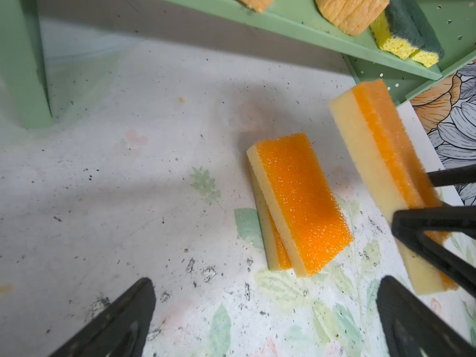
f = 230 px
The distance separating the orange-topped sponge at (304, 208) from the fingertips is 12 centimetres.
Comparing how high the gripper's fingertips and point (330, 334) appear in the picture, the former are higher.
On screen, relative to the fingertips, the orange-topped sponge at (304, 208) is higher.
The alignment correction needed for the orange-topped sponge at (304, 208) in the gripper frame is 3 centimetres to the right and 4 centimetres down.
